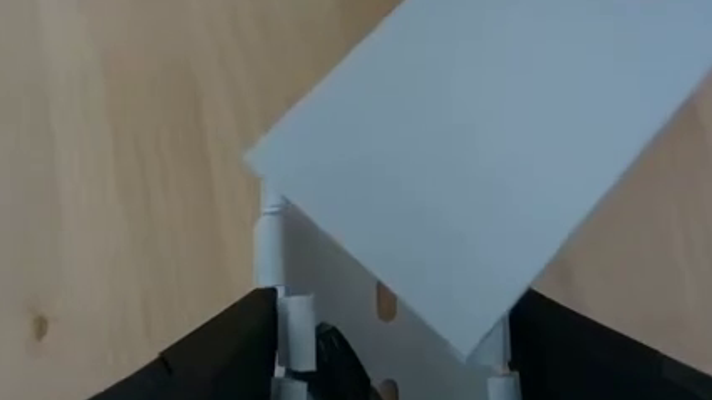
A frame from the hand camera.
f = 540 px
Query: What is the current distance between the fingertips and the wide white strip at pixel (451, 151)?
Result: 3.7 centimeters.
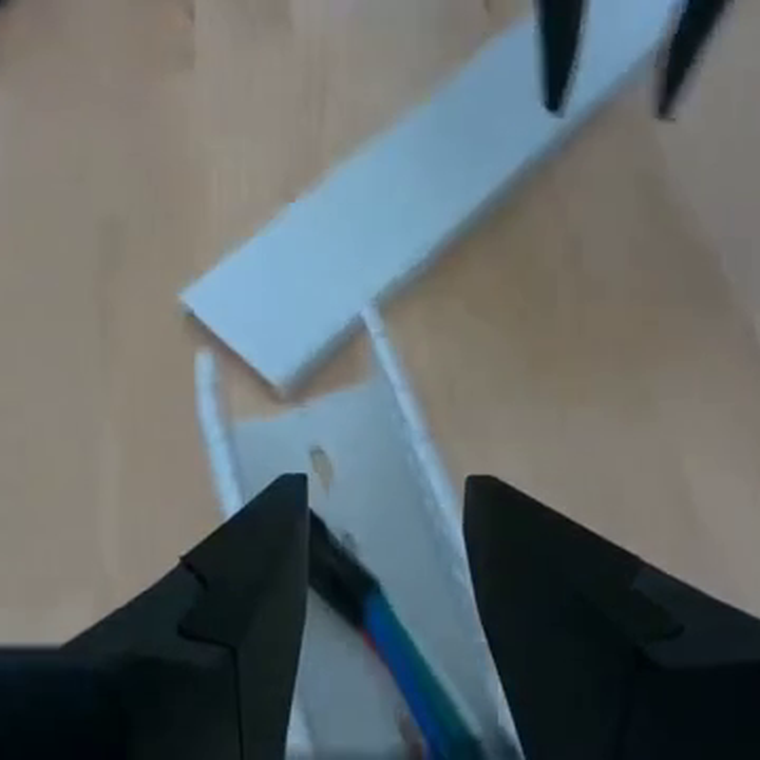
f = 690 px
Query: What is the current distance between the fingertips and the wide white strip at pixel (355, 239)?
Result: 14.7 centimeters.
